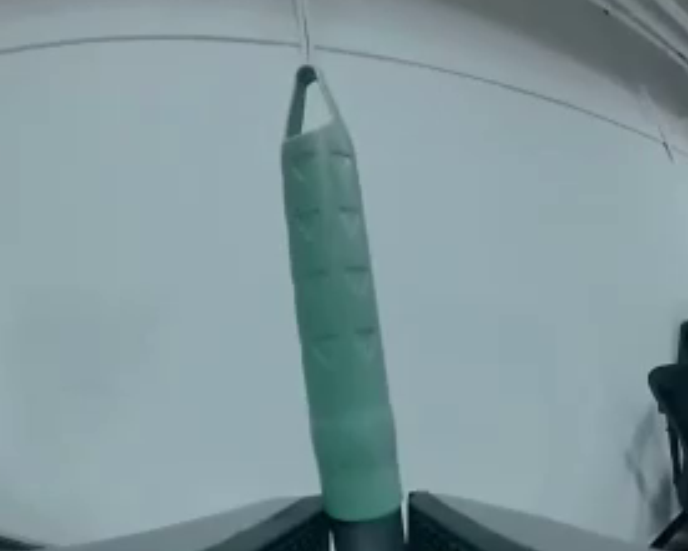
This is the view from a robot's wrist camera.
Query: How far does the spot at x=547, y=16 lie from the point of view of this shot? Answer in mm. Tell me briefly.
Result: Relative to the camera, the spot at x=547, y=16 sits at a depth of 1837 millimetres.
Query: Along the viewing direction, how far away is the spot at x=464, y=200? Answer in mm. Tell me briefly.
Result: From the lens, the spot at x=464, y=200 is about 1176 millimetres away.
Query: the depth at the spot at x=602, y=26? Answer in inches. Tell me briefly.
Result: The spot at x=602, y=26 has a depth from the camera of 84.7 inches.
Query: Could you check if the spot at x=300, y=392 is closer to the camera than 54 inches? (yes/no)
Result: Yes
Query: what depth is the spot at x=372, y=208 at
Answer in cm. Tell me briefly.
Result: The estimated depth of the spot at x=372, y=208 from the camera is 105.3 centimetres.
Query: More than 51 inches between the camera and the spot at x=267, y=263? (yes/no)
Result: No
